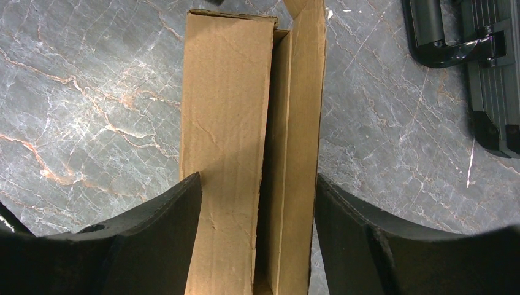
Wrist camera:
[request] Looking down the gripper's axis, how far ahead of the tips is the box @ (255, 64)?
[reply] 0.046 m
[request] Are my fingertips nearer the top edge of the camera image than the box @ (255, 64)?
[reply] no
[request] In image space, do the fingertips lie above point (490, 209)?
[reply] yes
